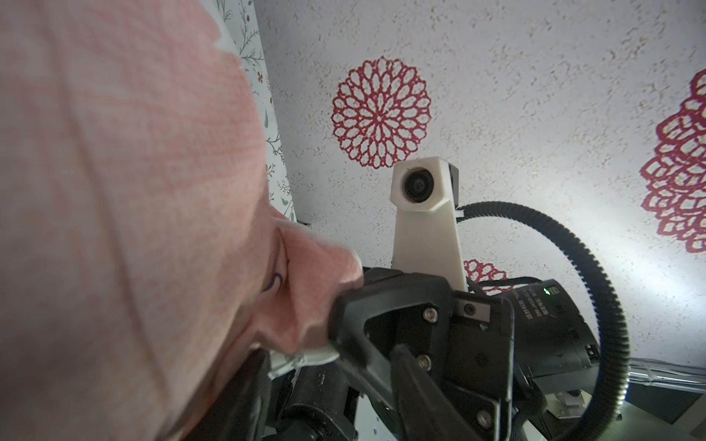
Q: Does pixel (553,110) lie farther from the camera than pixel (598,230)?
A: no
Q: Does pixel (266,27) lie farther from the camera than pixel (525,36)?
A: yes
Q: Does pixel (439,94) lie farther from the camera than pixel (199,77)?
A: yes
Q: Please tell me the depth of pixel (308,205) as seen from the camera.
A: 54.8 centimeters
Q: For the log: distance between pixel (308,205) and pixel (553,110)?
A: 45.1 centimeters
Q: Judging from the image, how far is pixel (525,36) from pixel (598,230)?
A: 33.9 centimeters
